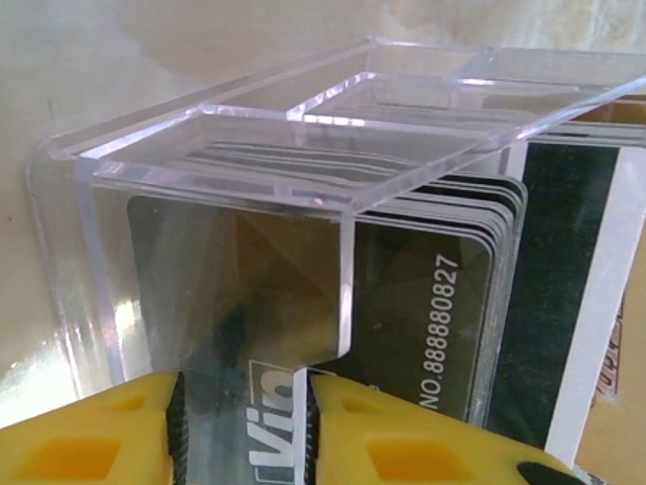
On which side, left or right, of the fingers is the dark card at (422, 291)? Right
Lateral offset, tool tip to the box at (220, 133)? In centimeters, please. 0.4 cm to the left
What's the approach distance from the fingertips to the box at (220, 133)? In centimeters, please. 2.9 cm
